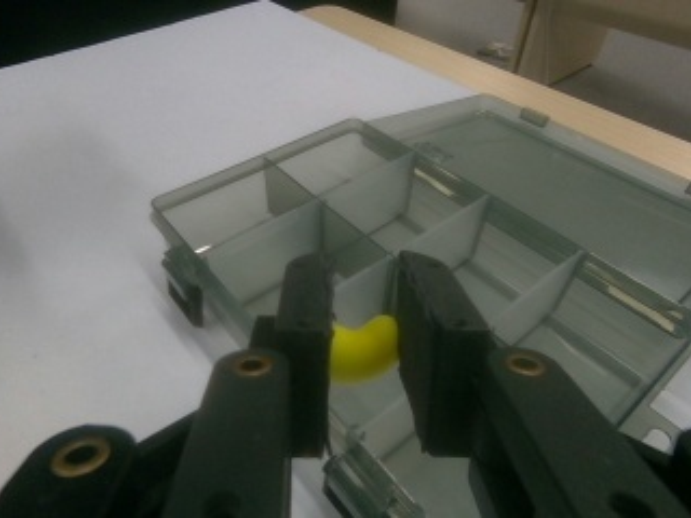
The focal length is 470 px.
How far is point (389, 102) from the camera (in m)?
0.378
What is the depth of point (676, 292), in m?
0.232
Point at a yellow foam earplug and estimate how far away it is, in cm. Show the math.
Position in the image: (363, 348)
Edges: (363, 326), (363, 378)
Apparent size = 378 - 326 = 52 px
Actual size: about 1.0 cm
Depth = focal length * actual size / apparent size = 470 * 1.0 / 52 = 9.0 cm
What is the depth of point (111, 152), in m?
0.332
